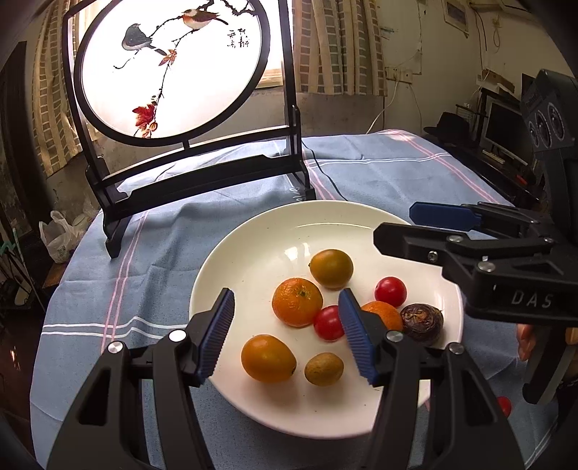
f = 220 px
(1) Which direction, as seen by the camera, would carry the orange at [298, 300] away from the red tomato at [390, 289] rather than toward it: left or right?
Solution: Left
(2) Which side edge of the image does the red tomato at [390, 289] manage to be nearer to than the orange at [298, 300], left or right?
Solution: Right
